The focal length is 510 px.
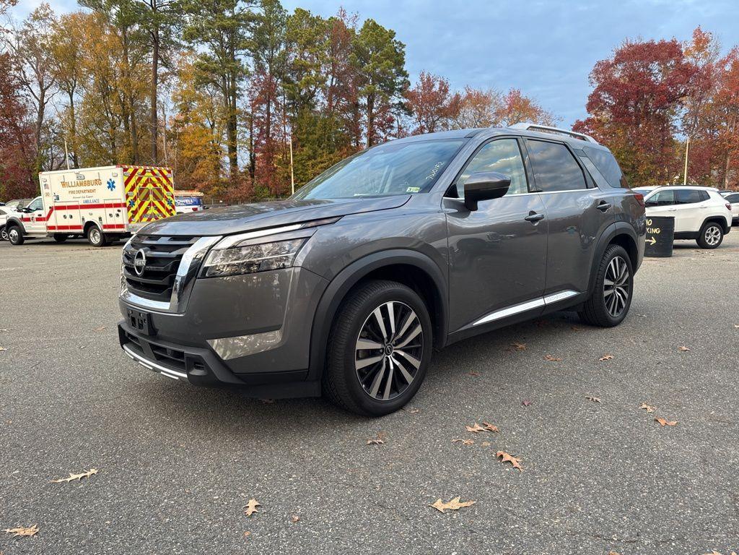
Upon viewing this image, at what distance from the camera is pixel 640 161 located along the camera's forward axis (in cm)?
3105

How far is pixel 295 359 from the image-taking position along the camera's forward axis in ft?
8.86

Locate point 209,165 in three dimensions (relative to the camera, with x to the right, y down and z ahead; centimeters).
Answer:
(-1178, -822, 3762)

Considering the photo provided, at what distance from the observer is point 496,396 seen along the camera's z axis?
11.3ft

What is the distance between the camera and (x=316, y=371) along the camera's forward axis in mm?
2789

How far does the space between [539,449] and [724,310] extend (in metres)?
4.62

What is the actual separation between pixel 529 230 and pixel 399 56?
39696 mm

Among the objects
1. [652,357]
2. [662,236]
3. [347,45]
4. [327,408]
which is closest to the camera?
[327,408]

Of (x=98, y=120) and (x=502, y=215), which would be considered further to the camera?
(x=98, y=120)

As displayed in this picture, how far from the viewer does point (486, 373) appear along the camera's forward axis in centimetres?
391

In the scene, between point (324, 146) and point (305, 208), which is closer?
point (305, 208)

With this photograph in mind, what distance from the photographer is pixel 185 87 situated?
35.3 m

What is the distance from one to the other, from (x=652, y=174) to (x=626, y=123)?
3.51 m

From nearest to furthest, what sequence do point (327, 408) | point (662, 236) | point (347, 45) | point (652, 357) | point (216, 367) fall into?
point (216, 367), point (327, 408), point (652, 357), point (662, 236), point (347, 45)

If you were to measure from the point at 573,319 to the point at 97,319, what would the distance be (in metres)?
5.46

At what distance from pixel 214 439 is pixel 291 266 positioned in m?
1.11

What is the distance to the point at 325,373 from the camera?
115 inches

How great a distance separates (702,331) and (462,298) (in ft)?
10.3

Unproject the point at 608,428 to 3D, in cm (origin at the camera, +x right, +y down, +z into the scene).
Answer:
(138, 87, 295)

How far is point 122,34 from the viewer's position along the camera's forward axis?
103 feet

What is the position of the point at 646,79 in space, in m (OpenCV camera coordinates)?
(16.49, -11.80, 30.42)

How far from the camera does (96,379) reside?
12.9 feet

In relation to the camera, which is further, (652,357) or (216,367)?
(652,357)
